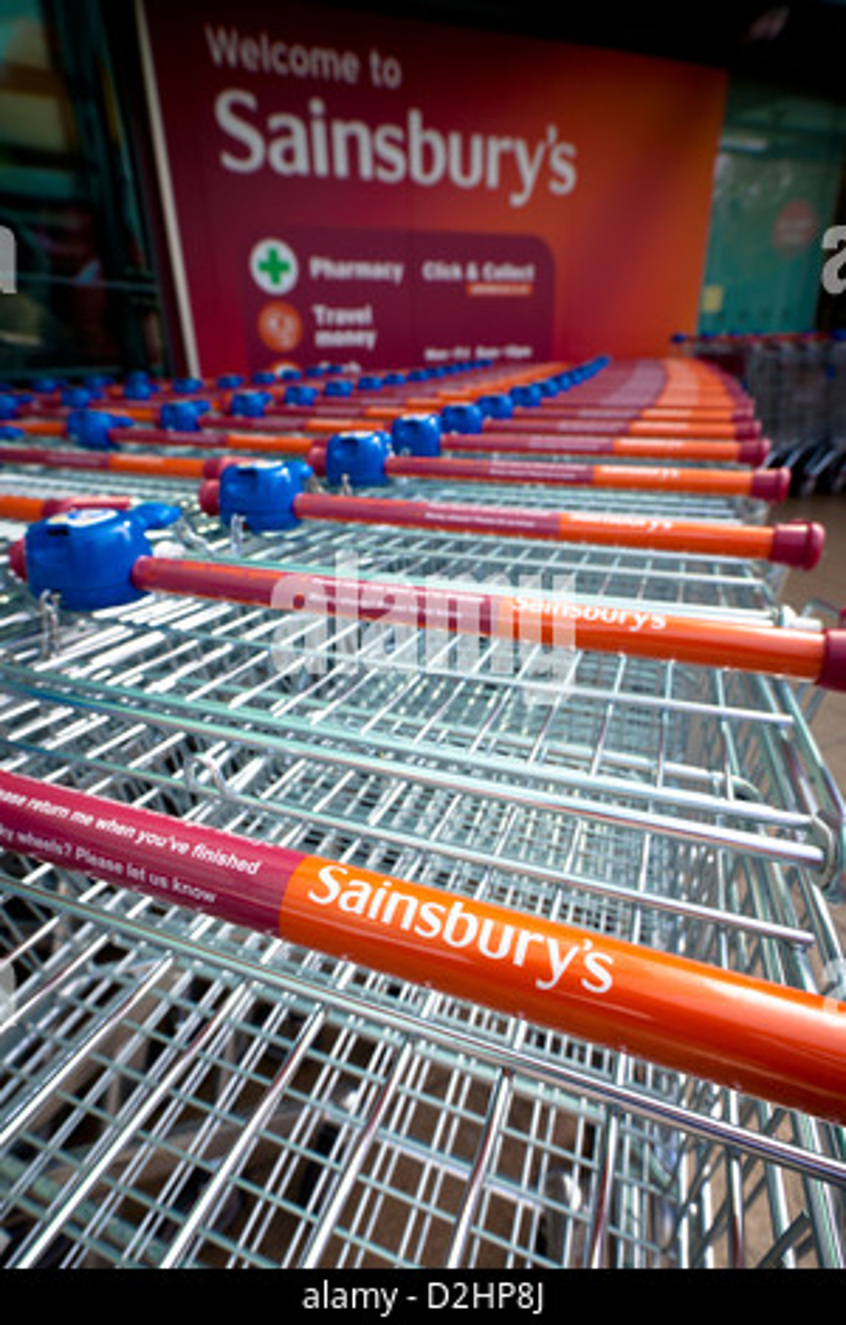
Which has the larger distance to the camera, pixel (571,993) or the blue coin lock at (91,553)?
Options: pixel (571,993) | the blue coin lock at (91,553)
the blue coin lock at (91,553)
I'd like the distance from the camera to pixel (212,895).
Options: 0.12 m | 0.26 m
0.26 m
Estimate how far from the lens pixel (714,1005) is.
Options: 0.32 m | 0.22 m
0.22 m
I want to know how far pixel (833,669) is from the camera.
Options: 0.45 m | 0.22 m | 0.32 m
0.32 m
